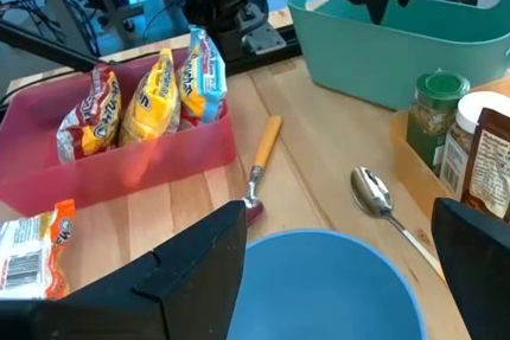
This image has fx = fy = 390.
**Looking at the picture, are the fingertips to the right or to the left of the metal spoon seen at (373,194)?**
left

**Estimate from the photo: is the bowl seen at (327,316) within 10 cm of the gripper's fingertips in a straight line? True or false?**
false

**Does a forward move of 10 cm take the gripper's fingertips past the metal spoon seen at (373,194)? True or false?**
false

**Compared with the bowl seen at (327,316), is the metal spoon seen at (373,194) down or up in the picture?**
up

